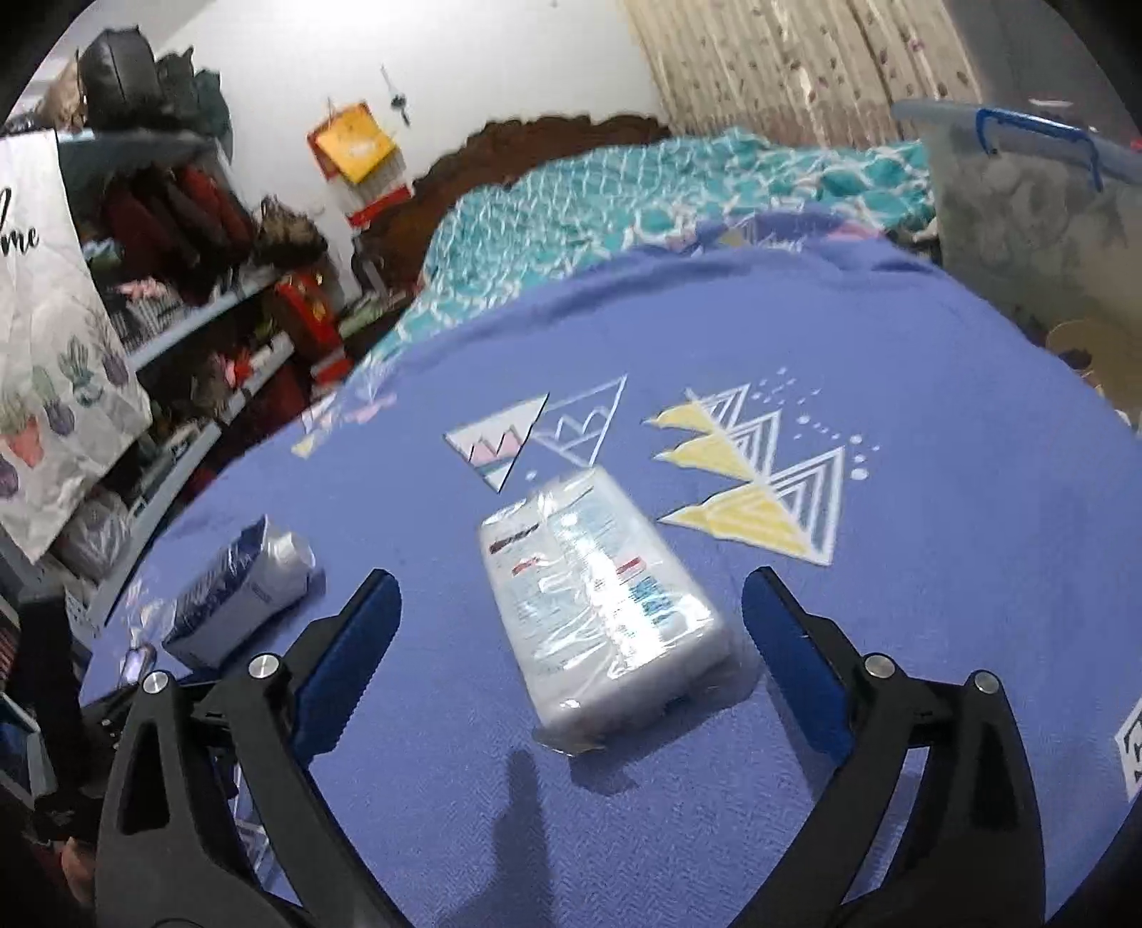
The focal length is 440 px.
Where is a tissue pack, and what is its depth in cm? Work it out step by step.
Location: (604, 596)
Opposite edges: (512, 649), (674, 555)
Size in pixels = √((674 - 512)² + (649 - 555)²) = 187 px
True size ≈ 5.9 cm
Depth = focal length · true size / size in pixels = 440 · 5.9 / 187 = 13.9 cm
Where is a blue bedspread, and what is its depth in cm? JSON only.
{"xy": [928, 571], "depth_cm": 11.9}
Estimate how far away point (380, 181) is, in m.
1.785
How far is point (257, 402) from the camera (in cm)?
142.6
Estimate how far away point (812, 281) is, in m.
0.337
